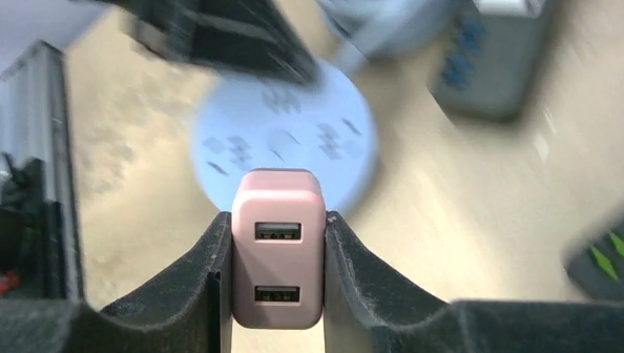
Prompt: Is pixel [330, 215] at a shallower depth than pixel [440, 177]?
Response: yes

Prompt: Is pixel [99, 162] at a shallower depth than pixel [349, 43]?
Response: no

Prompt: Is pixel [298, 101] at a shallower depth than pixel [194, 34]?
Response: no

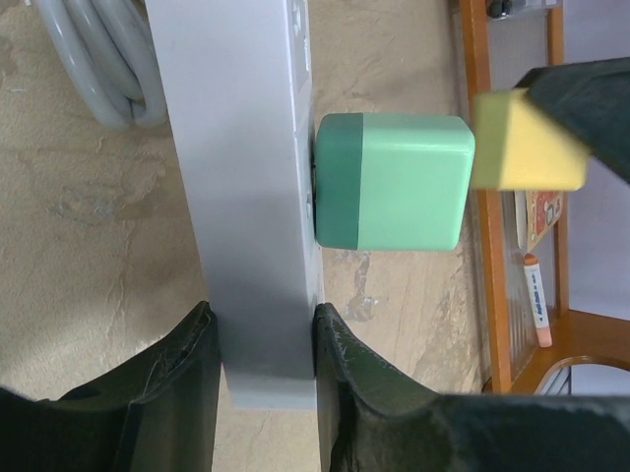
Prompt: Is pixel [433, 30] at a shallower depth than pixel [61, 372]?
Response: no

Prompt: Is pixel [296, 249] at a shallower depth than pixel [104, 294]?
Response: yes

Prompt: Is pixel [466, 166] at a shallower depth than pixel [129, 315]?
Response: yes

